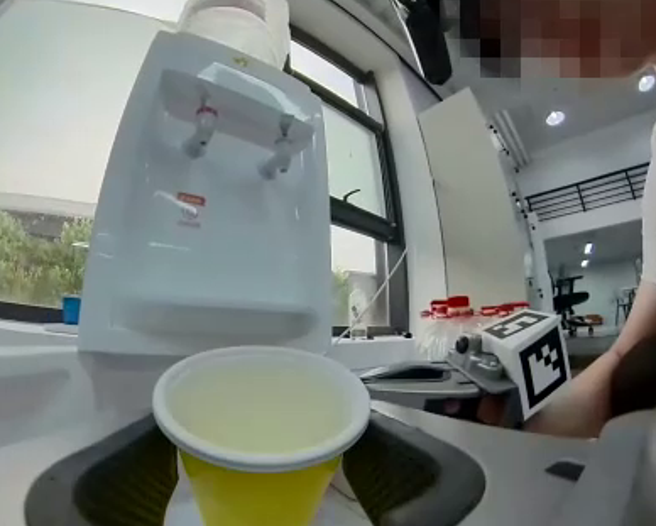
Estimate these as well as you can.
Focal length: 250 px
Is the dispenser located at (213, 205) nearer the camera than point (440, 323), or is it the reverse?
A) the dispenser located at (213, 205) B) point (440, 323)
A) the dispenser located at (213, 205)

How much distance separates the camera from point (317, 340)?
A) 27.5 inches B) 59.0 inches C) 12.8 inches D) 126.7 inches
C) 12.8 inches

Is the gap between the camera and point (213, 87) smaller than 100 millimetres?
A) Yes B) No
B) No

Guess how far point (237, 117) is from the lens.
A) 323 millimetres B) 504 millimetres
A) 323 millimetres

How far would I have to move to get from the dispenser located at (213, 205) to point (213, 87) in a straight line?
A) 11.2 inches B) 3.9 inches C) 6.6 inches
C) 6.6 inches

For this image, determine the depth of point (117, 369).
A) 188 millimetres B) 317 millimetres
A) 188 millimetres

